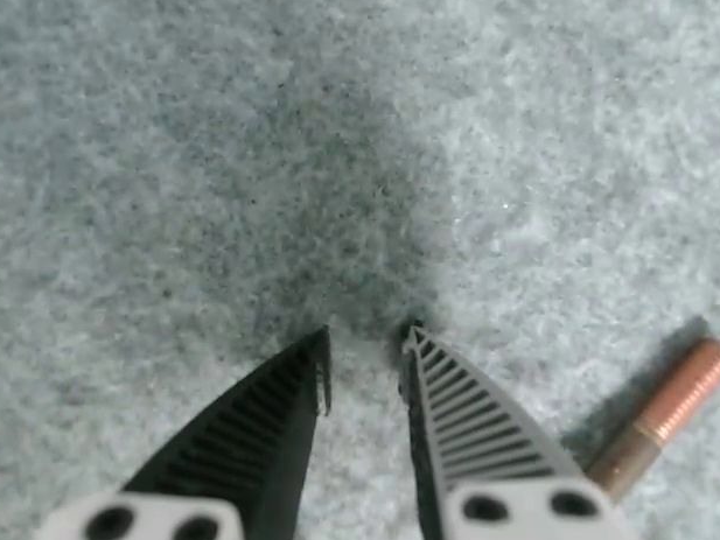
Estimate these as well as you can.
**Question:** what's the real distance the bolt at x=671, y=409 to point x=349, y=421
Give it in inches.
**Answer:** Close to 3.1 inches.

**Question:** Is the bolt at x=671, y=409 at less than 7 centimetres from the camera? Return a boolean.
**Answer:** False

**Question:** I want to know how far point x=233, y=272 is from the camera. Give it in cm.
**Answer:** Close to 12.4 centimetres.

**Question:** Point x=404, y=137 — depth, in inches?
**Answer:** 4.9 inches, roughly.

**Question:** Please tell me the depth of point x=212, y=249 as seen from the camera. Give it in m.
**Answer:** 0.123 metres.

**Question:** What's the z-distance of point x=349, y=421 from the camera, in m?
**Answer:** About 0.129 metres.

